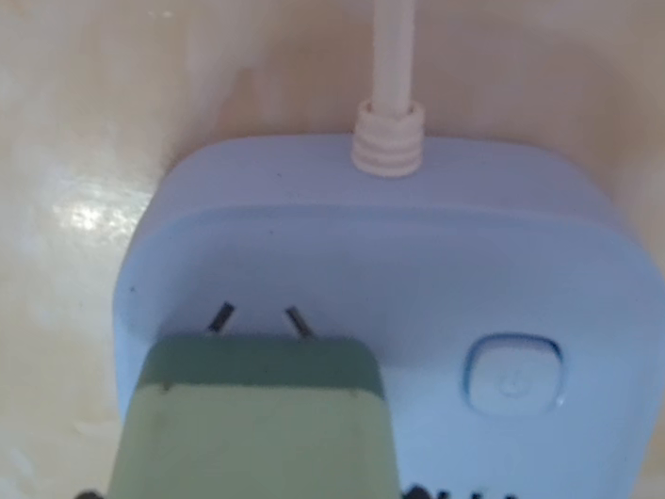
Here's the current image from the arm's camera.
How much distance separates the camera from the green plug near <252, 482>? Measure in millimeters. Roughly 85 millimeters.
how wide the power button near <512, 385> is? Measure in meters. Just about 0.017 meters.
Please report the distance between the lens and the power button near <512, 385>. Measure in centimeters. 11.0 centimeters or so.
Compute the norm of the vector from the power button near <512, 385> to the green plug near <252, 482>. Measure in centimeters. 5.2 centimeters or so.
